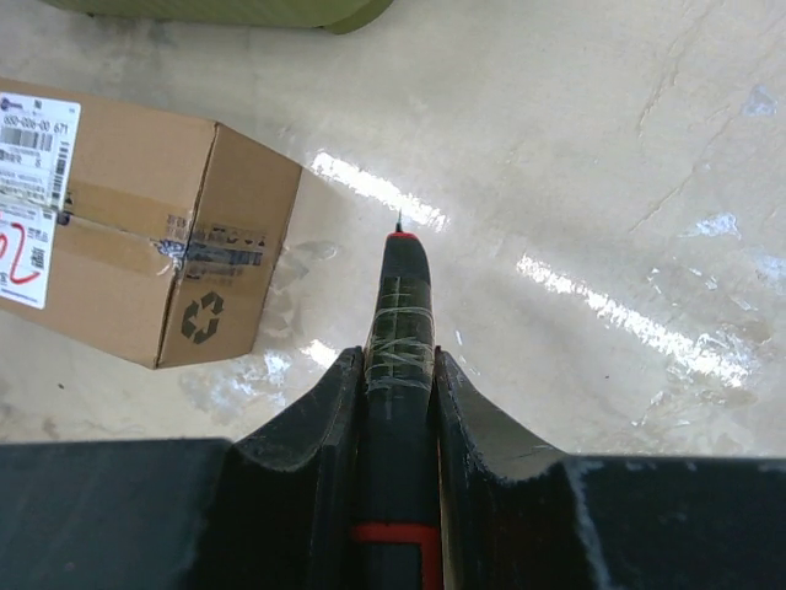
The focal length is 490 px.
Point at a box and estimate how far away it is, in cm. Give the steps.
Pixel: (156, 252)
Edge pixels: (103, 349), (153, 110)
Apparent size = √((153 − 103)² + (349 − 110)²) = 244 px
True size ≈ 14.3 cm
Distance = focal length × true size ÷ apparent size = 490 × 14.3 ÷ 244 = 28.7 cm
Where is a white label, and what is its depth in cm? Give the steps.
Pixel: (39, 128)
Edge pixels: (23, 202), (41, 97)
Apparent size = √((41 − 23)² + (202 − 97)²) = 107 px
True size ≈ 6.7 cm
Distance = focal length × true size ÷ apparent size = 490 × 6.7 ÷ 107 = 30.7 cm
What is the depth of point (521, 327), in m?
0.302
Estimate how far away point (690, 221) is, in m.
0.274
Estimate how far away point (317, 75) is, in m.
0.348
